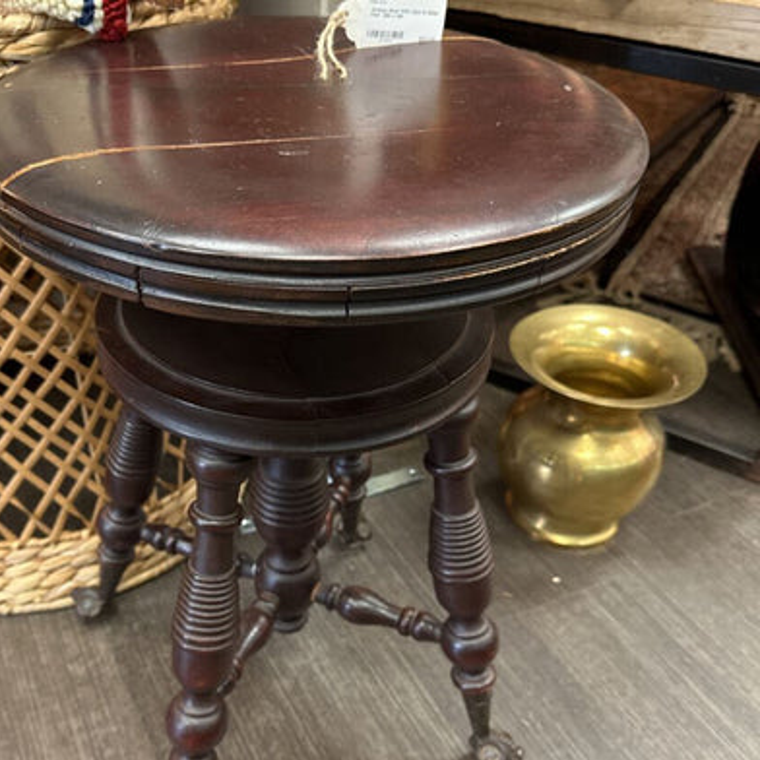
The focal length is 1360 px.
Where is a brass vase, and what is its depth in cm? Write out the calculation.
Location: (590, 417)
Opposite edges: (547, 539), (629, 311)
Span in pixels = sqrt((629 - 547)^2 + (539 - 311)^2) = 242 px
Real span: about 21.3 cm
Distance = focal length * real span / span in pixels = 1360 * 21.3 / 242 = 119.7 cm
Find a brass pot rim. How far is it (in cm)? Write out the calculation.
Location: (613, 346)
Opposite edges: (512, 332), (706, 369)
Span in pixels = sqrt((706 - 512)^2 + (369 - 332)^2) = 197 px
Real span: about 17.6 cm
Distance = focal length * real span / span in pixels = 1360 * 17.6 / 197 = 121.5 cm
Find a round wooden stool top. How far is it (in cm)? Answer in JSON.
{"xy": [303, 175], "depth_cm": 71.4}
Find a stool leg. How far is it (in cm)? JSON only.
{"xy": [202, 650], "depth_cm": 85.9}
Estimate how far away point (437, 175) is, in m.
0.716
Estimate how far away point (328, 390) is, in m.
0.789
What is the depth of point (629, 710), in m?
1.067
